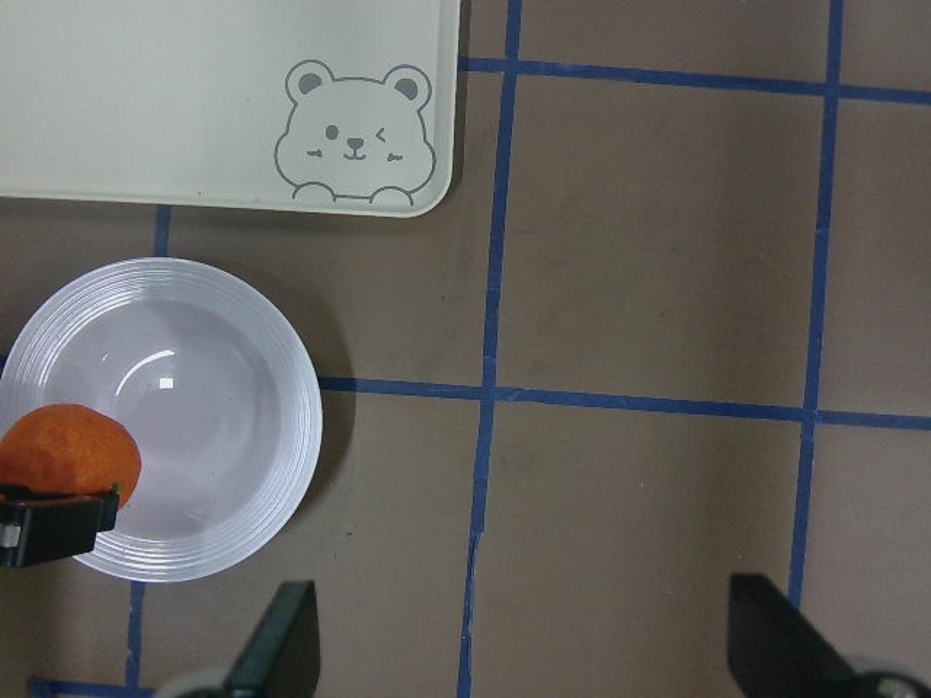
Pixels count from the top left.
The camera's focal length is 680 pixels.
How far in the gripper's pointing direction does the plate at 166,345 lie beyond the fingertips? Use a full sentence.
Moving straight along its axis, the tool tip reaches the level of the plate at 166,345 after 32.7 cm.

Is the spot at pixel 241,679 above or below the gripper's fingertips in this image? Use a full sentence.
The spot at pixel 241,679 appears below the gripper's fingertips in the image.

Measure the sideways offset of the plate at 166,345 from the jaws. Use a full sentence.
The side offset from the fingertips to the plate at 166,345 works out to 22.9 cm to the left.

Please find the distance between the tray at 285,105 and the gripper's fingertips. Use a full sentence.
The distance separating the tray at 285,105 from the fingertips is 42.8 cm.

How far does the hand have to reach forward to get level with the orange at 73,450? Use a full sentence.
The approach depth from the fingertips to the orange at 73,450 is about 23.0 cm.

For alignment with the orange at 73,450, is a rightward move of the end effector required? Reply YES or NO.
NO.

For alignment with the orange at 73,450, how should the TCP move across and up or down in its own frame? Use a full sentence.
The alignment correction needed for the orange at 73,450 in the gripper's frame is 24.2 cm to the left and 2.7 cm down.

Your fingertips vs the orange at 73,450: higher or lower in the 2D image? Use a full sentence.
The fingertips are lower in the 2D image.

